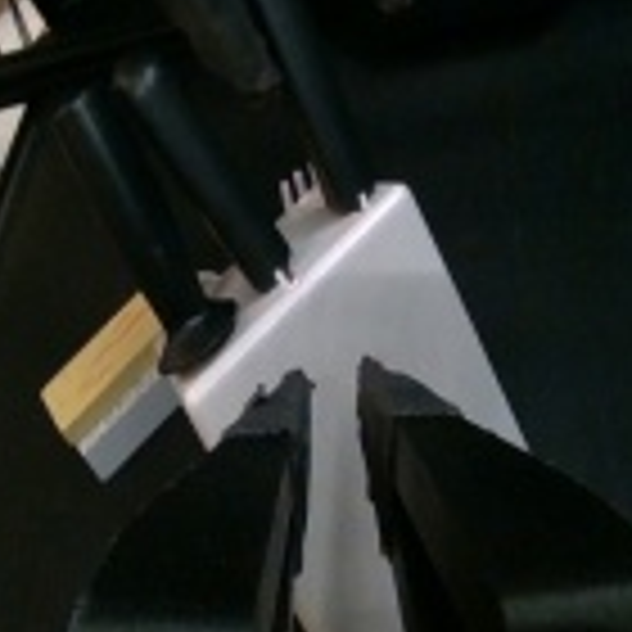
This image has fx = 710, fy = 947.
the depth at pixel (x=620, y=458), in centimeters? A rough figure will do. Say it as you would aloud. Twenty-seven centimetres
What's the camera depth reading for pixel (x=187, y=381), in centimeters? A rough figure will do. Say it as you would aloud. Seventeen centimetres
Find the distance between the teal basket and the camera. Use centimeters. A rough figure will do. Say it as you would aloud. Teal basket not visible
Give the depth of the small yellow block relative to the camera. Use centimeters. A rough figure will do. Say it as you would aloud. Thirty-one centimetres
